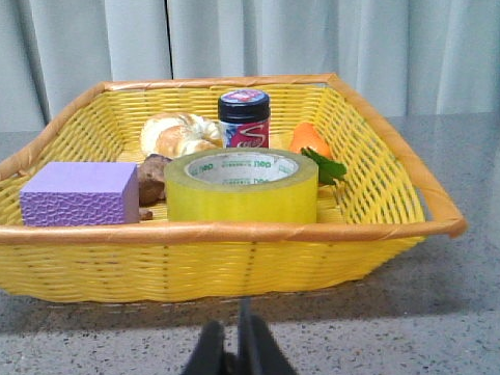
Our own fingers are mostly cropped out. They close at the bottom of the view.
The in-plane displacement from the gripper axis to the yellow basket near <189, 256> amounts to 2.3 cm left and 4.2 cm down.
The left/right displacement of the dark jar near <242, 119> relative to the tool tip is 0.9 cm right.
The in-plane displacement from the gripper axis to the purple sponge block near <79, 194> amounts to 9.0 cm left and 2.1 cm down.
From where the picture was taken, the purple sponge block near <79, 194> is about 29.8 cm away.
